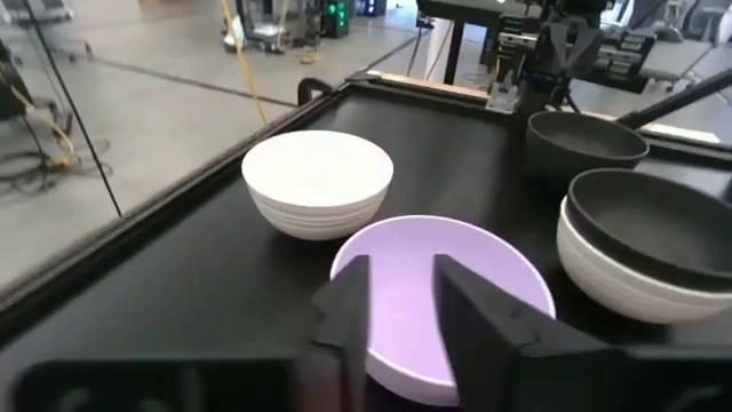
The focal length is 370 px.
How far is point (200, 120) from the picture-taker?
8.733 ft

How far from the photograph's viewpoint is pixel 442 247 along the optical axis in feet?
1.092

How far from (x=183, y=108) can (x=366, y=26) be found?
3404 millimetres

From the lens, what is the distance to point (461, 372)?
83 millimetres

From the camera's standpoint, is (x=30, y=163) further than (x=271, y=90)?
No

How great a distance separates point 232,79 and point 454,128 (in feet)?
10.738

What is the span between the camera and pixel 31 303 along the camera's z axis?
302 millimetres

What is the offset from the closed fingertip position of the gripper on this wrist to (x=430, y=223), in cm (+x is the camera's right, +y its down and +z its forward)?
(4.5, -0.6, 22.0)

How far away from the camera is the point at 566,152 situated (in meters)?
0.457

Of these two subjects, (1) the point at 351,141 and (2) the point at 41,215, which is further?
(2) the point at 41,215

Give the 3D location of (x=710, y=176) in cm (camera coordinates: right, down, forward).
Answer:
(54.3, -5.1, 58.2)

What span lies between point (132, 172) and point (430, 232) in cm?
225.2

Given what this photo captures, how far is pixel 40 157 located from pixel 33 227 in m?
0.659

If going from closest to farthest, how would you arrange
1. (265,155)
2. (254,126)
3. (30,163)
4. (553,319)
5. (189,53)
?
(553,319), (265,155), (30,163), (254,126), (189,53)

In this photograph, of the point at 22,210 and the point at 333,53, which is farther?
the point at 333,53

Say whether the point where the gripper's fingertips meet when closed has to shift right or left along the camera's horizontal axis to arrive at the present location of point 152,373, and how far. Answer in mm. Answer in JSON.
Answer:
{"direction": "left", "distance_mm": 31}

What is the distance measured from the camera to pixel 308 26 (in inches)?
182.88

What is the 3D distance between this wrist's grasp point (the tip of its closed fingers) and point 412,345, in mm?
192

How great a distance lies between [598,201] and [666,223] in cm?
6.3

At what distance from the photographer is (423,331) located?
29.5cm

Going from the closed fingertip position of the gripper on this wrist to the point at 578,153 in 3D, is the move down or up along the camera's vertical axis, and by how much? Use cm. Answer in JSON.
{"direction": "up", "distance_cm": 8.7}

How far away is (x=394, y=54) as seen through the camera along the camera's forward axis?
4334mm

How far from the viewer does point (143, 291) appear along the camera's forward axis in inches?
12.98

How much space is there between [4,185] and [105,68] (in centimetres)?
206.6

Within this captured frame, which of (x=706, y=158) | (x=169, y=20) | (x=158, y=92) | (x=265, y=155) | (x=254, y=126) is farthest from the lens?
(x=169, y=20)

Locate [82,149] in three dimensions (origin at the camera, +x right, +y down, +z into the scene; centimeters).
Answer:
(-171.4, -35.9, 219.5)

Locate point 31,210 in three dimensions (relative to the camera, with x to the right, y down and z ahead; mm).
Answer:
(-1593, 4, 1729)
